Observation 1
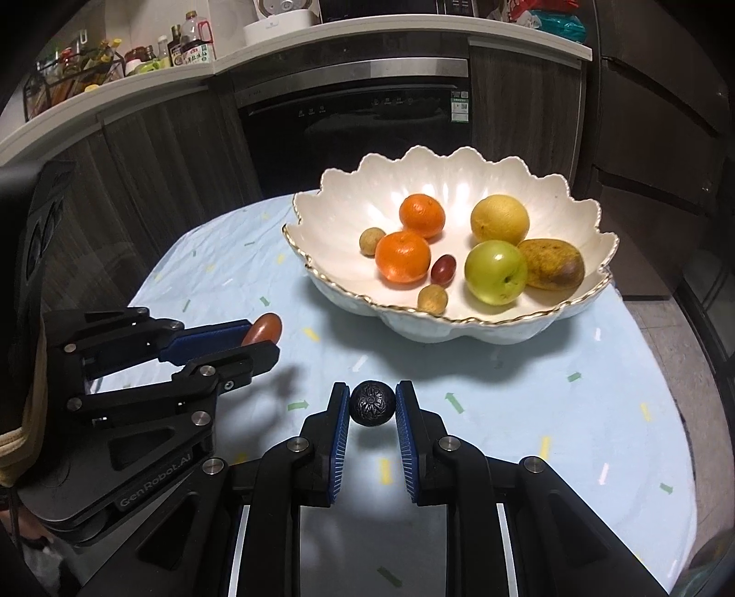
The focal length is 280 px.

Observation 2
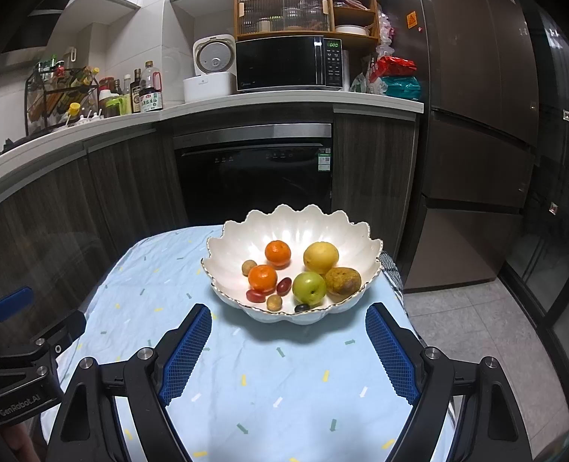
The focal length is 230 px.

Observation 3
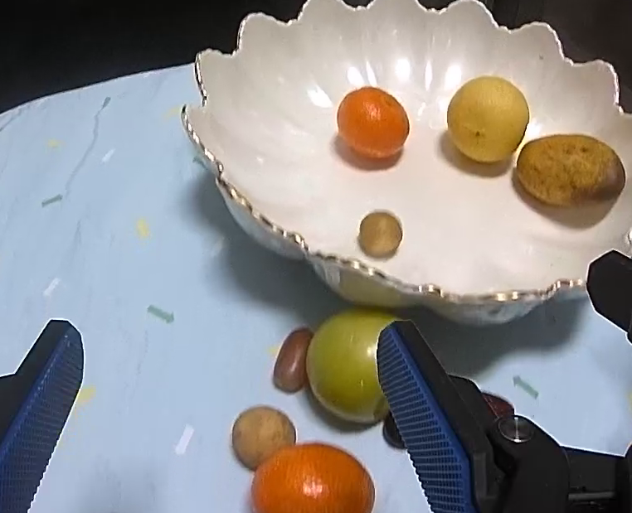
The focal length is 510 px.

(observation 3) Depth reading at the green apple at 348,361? 19.8 cm
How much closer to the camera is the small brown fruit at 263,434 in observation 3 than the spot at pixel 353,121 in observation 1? 38.4 cm
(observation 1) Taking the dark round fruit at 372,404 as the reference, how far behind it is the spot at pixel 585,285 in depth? 3.7 cm
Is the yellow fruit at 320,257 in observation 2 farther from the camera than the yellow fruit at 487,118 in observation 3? yep
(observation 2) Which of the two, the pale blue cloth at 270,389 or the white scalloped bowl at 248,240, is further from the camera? the white scalloped bowl
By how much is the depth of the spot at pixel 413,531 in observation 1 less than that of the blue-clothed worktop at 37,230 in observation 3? 16.3 cm
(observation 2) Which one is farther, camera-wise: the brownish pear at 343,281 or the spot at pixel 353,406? the brownish pear at 343,281
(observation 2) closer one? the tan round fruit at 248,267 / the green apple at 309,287 the green apple
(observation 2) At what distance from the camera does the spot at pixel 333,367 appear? 23.8 cm
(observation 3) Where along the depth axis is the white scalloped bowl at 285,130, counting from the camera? 33.2 cm
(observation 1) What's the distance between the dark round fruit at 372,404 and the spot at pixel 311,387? 8.3 cm
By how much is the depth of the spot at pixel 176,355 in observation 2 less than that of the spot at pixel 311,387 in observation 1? 11.8 cm
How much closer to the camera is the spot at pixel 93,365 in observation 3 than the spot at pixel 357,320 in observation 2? 6.8 cm
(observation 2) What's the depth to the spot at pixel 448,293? 91.8 cm
